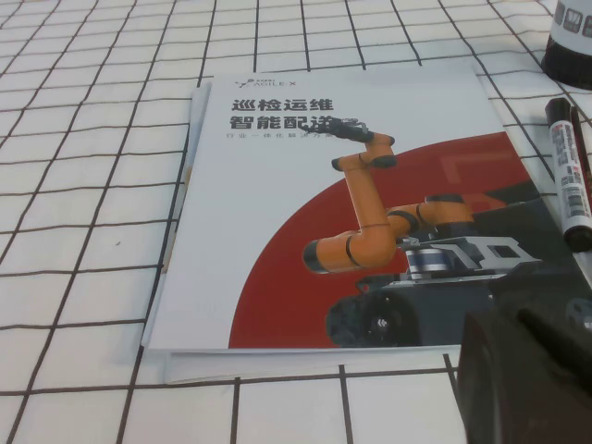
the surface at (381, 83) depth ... 45.6 centimeters.
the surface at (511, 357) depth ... 8.9 centimeters.
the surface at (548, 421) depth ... 6.9 centimeters.
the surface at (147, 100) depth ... 46.8 centimeters.
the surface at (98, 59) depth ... 53.7 centimeters.
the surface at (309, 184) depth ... 35.5 centimeters.
